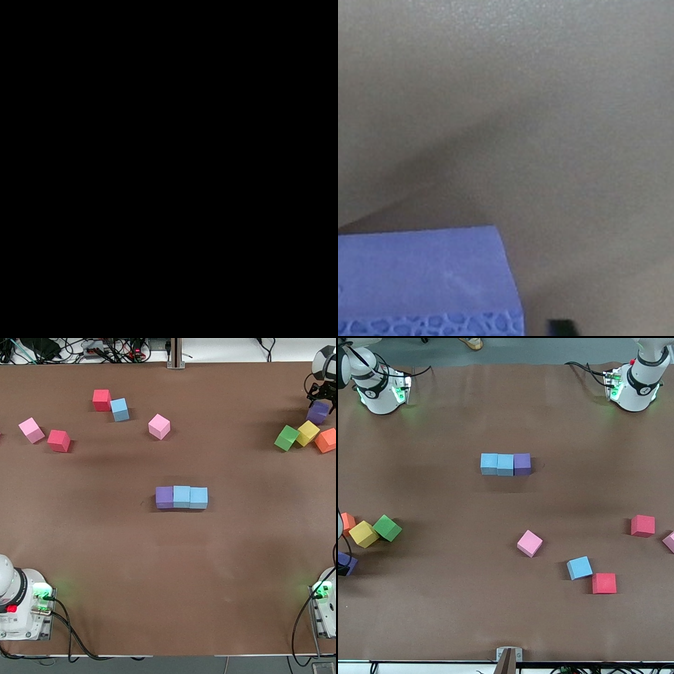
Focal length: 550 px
(1) Camera distance of point (652, 301)?
Solution: It's about 8 inches away.
(2) Note to self: check how much farther point (601, 279) is from the camera than point (449, 0).
Solution: My estimate is 1 inch.
(3) How far is it from point (449, 0) over to point (379, 19)?
Solution: Roughly 1 inch.
